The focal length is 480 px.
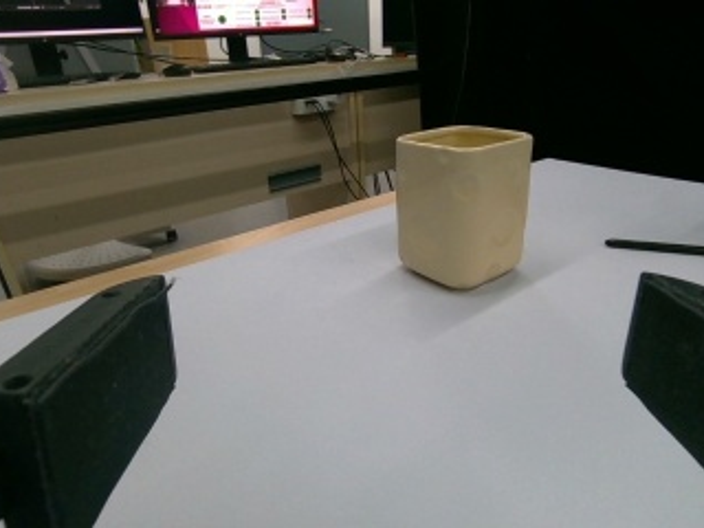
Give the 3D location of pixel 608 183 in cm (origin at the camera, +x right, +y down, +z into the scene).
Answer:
(32.2, -10.1, 60.2)

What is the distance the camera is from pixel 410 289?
1.243 ft

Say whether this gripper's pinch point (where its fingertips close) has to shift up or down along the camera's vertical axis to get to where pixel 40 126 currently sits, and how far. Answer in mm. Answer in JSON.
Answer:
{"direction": "up", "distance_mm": 278}

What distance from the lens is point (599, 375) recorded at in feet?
0.889

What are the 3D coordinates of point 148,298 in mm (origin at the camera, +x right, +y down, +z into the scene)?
(-35, 6, 83)

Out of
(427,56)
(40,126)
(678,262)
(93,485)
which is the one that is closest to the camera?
(93,485)

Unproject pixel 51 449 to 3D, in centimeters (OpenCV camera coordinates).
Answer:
(-3.6, 2.3, 5.7)

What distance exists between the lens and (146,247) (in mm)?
2062

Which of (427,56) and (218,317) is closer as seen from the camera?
(218,317)

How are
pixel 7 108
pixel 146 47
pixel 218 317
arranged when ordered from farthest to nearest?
pixel 146 47
pixel 7 108
pixel 218 317

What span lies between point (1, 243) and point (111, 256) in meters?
0.586

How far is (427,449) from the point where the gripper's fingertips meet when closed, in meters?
0.143

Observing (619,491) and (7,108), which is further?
(7,108)

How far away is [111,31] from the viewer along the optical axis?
5.184 feet

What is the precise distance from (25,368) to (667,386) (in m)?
0.099

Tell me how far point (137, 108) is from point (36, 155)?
15.43 inches

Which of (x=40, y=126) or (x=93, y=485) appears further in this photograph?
(x=40, y=126)

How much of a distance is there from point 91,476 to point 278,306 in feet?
0.981

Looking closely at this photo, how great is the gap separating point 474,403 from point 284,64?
1618 mm

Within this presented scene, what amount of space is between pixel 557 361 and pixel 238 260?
0.949 feet

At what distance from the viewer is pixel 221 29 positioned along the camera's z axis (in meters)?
1.689

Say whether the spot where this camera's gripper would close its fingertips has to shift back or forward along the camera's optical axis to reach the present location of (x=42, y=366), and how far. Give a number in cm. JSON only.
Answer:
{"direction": "back", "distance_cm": 5.4}

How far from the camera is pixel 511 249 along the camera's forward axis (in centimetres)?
37.2

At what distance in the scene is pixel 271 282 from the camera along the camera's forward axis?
40.1 centimetres

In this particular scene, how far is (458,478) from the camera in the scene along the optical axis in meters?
0.213

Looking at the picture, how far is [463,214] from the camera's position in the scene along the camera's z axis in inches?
13.21

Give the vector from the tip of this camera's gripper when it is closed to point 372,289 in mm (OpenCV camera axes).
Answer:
(8, 13, 269)
